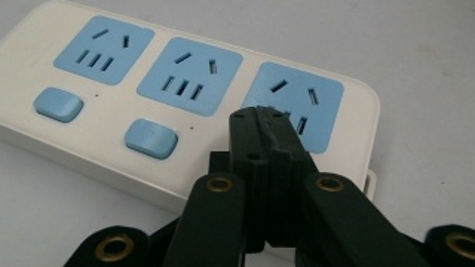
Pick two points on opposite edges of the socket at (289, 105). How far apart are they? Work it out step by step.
Actual span ≈ 3.3 cm
Opposite edges: (249, 93), (334, 120)
Span in the image = √((334 − 249)² + (120 − 93)²) = 89 px
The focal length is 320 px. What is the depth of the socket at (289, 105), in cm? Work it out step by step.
Distance from the camera = focal length × actual span / span in the image = 320 × 3.3 / 89 = 11.9 cm
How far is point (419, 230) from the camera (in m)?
0.12
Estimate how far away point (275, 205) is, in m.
0.08
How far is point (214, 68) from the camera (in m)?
0.13
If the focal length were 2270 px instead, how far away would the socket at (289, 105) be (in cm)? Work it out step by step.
Distance from the camera = focal length × actual span / span in the image = 2270 × 3.3 / 89 = 84.2 cm
